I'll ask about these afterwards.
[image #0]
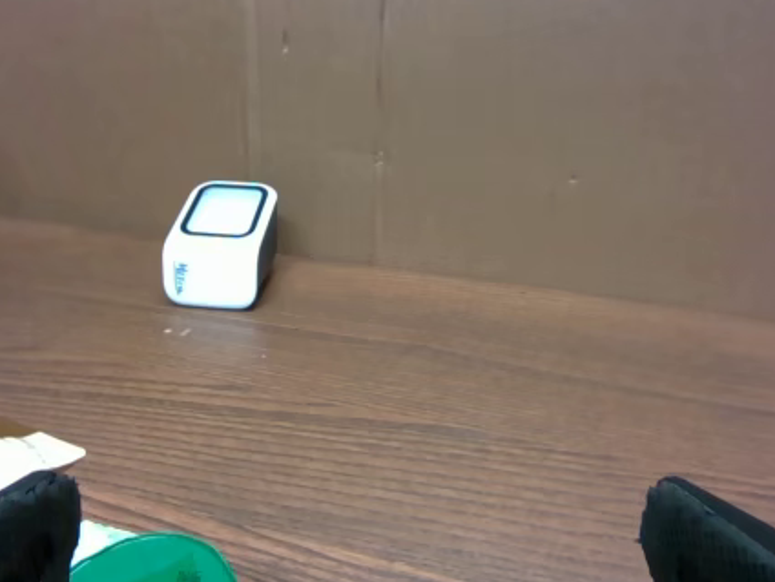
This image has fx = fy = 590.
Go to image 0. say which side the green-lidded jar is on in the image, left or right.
left
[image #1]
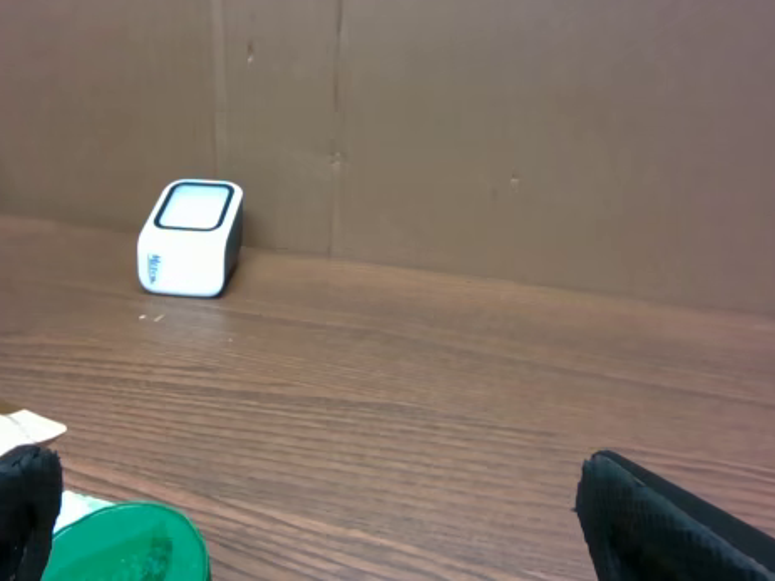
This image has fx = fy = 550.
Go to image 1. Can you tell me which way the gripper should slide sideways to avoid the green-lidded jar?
right
